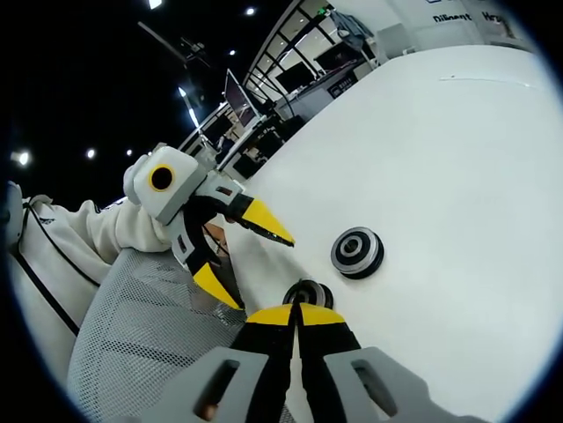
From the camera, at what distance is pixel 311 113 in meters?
2.094

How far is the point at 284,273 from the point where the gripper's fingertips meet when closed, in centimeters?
8.0

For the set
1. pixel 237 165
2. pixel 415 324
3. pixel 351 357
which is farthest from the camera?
pixel 237 165

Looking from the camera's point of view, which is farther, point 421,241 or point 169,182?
point 169,182

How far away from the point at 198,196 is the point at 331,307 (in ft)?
0.552

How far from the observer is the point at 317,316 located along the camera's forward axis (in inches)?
3.41

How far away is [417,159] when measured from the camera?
16.9 centimetres

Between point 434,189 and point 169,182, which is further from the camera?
point 169,182

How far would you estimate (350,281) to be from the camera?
14.3cm

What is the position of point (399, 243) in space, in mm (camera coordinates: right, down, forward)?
(88, 21, 133)

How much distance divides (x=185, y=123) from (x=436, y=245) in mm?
5287

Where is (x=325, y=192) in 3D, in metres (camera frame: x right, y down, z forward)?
(0.048, -0.034, 0.254)

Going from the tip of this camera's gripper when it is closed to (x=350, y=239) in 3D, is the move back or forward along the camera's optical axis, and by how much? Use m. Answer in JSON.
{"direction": "forward", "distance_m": 0.022}

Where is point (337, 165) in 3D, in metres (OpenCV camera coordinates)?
(0.073, -0.082, 0.280)

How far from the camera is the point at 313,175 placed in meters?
0.311

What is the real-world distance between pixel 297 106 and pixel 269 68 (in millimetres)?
2496

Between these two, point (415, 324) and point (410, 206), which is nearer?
point (415, 324)

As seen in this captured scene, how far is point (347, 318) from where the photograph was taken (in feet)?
0.403

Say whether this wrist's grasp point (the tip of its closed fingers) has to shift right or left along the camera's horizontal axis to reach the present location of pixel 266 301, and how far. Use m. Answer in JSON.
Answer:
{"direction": "left", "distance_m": 0.032}

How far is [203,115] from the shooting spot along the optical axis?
4.074m

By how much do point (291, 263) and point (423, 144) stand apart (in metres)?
0.217

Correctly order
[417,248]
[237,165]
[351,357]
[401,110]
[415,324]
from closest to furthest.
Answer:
[351,357], [415,324], [417,248], [401,110], [237,165]

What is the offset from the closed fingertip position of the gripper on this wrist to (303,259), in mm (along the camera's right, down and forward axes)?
(10, -16, 73)

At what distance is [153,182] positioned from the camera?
143 mm

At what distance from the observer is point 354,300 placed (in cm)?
12.9

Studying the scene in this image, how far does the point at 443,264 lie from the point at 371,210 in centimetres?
9.5

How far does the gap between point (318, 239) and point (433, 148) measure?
176mm
